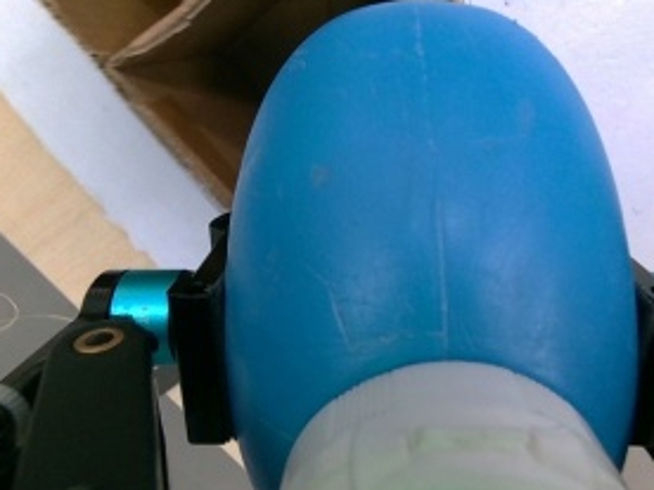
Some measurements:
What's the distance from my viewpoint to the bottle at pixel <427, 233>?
6.7cm
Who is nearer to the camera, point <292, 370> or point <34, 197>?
point <292, 370>
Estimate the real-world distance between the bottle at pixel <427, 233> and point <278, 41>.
26.6cm
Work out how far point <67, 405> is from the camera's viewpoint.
6.3cm
